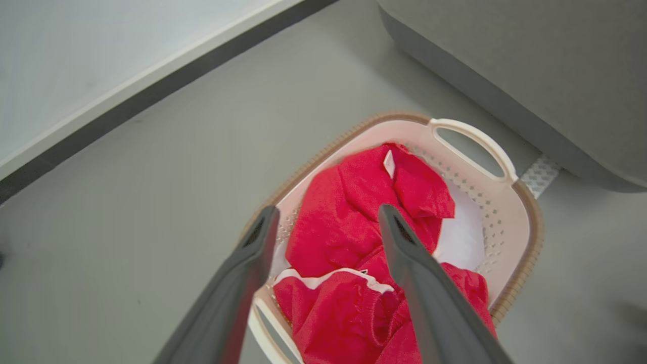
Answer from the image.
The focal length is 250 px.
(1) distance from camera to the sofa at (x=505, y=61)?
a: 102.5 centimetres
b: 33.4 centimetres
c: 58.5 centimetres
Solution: b: 33.4 centimetres
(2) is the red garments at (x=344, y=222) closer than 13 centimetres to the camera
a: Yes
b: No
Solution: b: No
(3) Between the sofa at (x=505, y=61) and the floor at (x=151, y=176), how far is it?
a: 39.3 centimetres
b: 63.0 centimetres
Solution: b: 63.0 centimetres
